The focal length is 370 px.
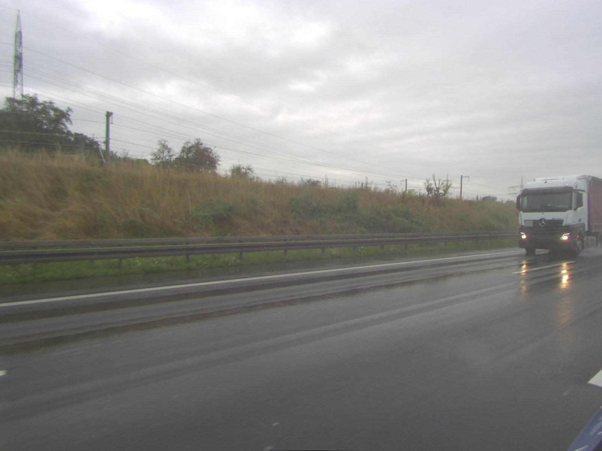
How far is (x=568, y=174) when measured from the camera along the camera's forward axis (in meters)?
18.9

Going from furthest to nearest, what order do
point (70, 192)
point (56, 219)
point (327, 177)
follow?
point (327, 177) > point (70, 192) > point (56, 219)

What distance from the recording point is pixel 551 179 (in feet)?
60.2

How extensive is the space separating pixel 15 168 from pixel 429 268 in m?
16.6

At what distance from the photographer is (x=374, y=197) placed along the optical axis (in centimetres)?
2851

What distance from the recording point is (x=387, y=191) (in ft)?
103

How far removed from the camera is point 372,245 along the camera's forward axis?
57.6ft

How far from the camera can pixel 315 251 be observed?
15.4m

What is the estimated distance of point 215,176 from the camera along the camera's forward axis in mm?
21641

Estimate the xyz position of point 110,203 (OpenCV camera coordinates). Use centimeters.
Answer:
(-784, -89, 1571)

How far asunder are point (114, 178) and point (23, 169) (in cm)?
328

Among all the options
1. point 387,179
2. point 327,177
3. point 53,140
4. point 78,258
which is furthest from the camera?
point 53,140

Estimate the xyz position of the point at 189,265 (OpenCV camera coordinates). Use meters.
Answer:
(-3.47, 1.19, 11.82)

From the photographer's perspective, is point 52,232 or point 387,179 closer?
point 52,232

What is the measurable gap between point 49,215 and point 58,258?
15.2ft

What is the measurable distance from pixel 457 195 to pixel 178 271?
3536 cm

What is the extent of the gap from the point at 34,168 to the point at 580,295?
19004mm

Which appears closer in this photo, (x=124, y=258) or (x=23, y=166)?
(x=124, y=258)

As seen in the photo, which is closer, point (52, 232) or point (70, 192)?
point (52, 232)

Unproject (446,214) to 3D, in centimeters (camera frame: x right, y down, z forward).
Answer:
(1245, -89, 3152)

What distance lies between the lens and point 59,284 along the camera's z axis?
981 cm

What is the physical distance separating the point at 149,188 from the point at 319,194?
33.7 ft

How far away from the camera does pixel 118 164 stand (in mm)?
17850
